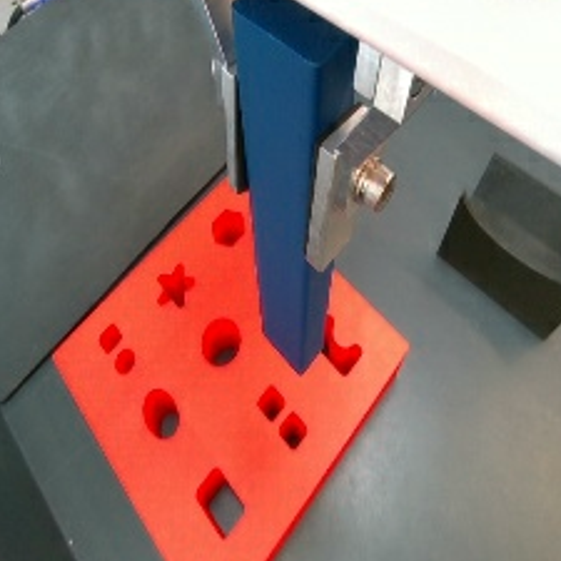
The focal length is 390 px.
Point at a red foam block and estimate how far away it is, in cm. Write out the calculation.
Pixel: (185, 397)
Endpoints: (112, 294), (317, 487)
Apparent size = sqrt((317 - 112)^2 + (487 - 294)^2) = 282 px
True size ≈ 22.9 cm
Depth = focal length * true size / apparent size = 390 * 22.9 / 282 = 31.7 cm
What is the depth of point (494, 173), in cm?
42.9
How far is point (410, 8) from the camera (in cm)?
7.0
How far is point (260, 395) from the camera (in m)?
0.327
